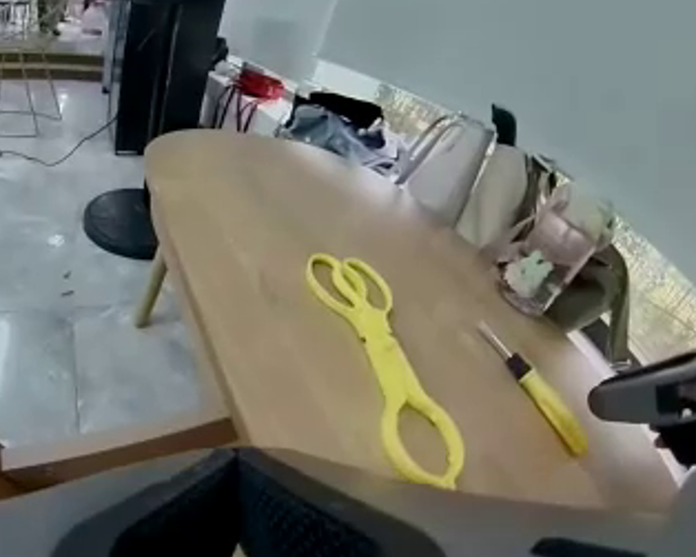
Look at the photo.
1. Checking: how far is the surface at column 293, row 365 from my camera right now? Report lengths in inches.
~8.7 in
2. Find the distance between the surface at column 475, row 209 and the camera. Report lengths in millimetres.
~623 mm
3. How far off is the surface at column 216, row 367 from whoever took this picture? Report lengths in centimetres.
~19.5 cm
